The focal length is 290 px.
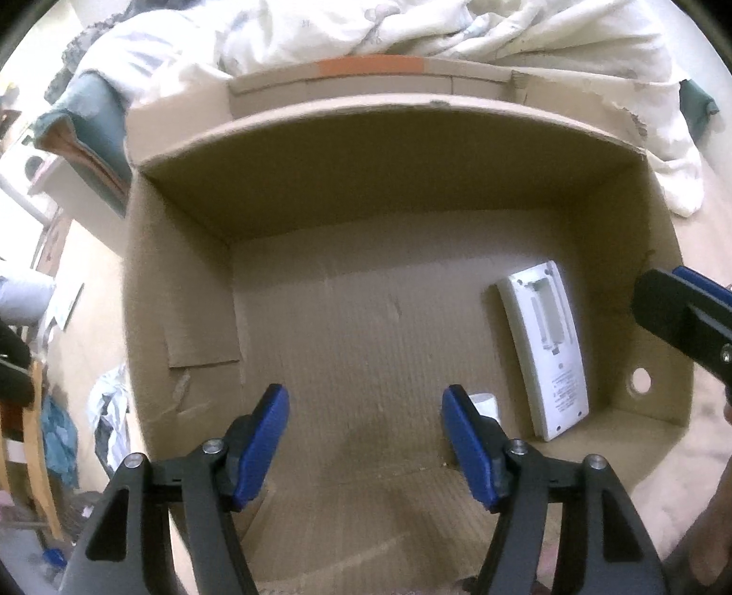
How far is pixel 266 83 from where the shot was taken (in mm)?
203

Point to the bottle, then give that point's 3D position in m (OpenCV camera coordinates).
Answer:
(485, 403), at (0.072, 0.063, 0.156)

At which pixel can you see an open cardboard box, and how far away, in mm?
(369,178), 141 mm

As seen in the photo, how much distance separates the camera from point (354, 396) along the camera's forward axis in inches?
6.94

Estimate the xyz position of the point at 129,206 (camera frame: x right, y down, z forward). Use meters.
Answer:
(-0.091, -0.037, 0.081)

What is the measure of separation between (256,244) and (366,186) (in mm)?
88

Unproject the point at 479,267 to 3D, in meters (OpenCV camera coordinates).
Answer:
(0.078, -0.021, 0.191)

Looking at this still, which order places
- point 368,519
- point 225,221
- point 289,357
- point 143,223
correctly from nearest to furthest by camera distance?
point 143,223 < point 368,519 < point 225,221 < point 289,357

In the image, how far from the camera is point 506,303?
0.181 meters

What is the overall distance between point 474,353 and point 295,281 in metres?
0.127

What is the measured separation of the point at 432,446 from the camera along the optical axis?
169mm

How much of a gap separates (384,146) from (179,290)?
0.368 ft

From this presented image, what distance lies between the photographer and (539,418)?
0.533ft

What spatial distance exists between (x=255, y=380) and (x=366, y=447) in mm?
84

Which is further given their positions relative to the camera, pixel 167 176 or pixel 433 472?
pixel 433 472

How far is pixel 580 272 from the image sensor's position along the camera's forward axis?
0.190 meters

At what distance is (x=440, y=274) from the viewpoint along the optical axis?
0.623 feet

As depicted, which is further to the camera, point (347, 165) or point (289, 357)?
point (289, 357)

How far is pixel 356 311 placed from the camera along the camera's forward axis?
0.185 metres

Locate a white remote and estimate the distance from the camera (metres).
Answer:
[546,354], 0.164 metres
